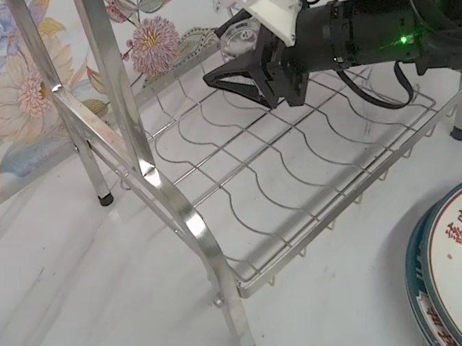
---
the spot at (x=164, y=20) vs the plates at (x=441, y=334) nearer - the plates at (x=441, y=334)
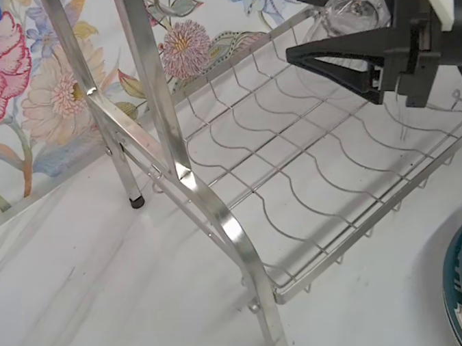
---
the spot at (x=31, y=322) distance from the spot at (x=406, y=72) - 15.3 in
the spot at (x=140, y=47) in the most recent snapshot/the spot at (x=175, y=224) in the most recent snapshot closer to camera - the spot at (x=140, y=47) in the most recent snapshot
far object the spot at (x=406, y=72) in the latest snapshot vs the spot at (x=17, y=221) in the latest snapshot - the spot at (x=17, y=221) in the latest snapshot
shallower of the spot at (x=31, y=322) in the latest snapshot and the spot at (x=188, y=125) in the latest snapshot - the spot at (x=31, y=322) in the latest snapshot
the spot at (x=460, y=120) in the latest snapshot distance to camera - 21.0 in
